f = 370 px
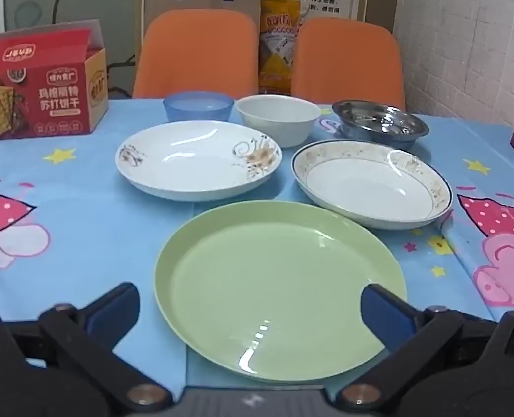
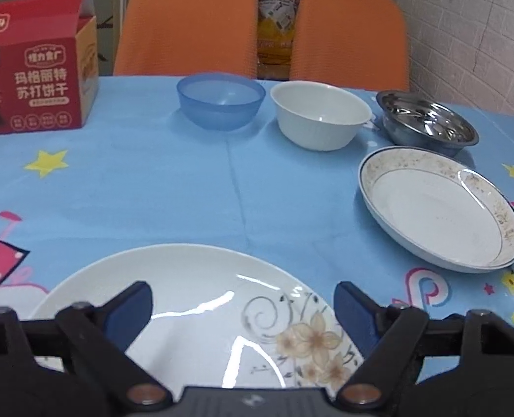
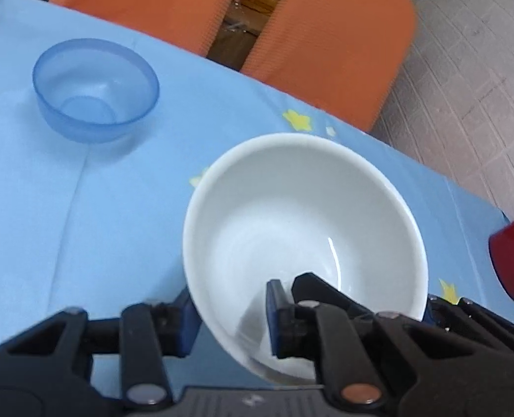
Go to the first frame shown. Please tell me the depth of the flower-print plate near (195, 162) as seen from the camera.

43.0 cm

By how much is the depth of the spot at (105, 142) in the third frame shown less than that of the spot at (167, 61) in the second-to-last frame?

60.5 cm

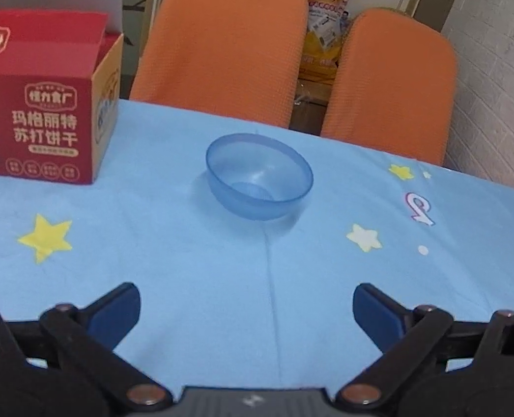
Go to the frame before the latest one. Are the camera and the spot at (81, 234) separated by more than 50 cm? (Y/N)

N

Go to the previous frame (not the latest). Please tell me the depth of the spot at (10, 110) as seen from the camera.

23.3 cm

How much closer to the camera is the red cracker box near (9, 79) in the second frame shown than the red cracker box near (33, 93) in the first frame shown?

12.3 cm

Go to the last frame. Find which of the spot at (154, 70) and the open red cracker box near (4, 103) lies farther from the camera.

The spot at (154, 70)

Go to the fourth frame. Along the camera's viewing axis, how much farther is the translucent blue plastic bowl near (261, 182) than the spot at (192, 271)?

10.1 cm

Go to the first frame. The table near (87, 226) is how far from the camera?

31.0 cm

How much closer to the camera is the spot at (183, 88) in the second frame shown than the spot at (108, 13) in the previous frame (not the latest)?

26.9 cm

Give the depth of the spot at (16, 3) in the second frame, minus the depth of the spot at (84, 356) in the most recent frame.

22.4 cm

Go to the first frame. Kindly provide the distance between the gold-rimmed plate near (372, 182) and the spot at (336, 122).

19.5 cm

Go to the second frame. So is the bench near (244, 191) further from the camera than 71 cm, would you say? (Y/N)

N

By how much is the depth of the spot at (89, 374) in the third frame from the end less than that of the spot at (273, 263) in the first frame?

21.9 cm

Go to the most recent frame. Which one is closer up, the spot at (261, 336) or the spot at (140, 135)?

The spot at (261, 336)

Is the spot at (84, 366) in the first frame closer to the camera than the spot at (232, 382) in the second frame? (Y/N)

Y

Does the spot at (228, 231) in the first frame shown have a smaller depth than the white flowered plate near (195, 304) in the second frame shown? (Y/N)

N

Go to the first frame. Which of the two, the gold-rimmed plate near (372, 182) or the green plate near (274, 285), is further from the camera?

The gold-rimmed plate

